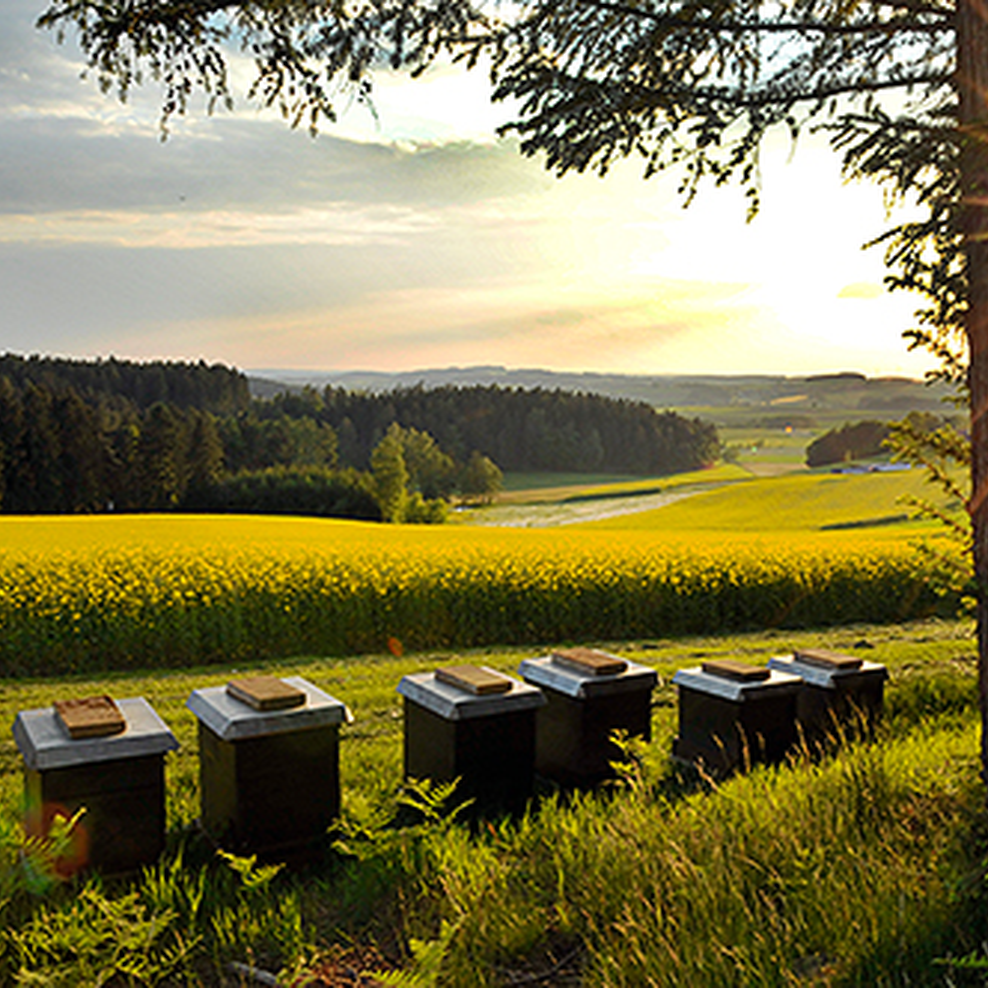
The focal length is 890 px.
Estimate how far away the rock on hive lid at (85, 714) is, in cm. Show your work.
Edges: (58, 721), (122, 713)
Real span ≈ 29.0 cm
Span in pixels = √((122 − 58)² + (721 − 713)²) = 64 px
Depth = focal length × real span ÷ span in pixels = 890 × 29.0 ÷ 64 = 403.3 cm
